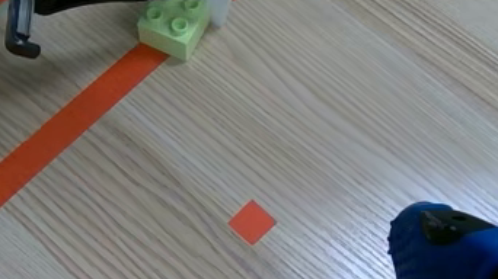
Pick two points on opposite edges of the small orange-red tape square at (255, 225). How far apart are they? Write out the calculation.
True span ≈ 1.9 cm
Opposite edges: (240, 210), (264, 235)
Span in the image = √((264 − 240)² + (235 − 210)²) = 35 px
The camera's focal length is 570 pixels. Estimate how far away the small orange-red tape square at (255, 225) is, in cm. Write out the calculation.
Distance from the camera = focal length × true span ÷ span in the image = 570 × 1.9 ÷ 35 = 30.9 cm
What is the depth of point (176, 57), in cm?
34.4
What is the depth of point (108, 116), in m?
0.33
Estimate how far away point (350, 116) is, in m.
0.34
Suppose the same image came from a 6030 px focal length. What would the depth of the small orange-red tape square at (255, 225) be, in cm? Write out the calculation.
Distance from the camera = focal length × true span ÷ span in the image = 6030 × 1.9 ÷ 35 = 327.3 cm
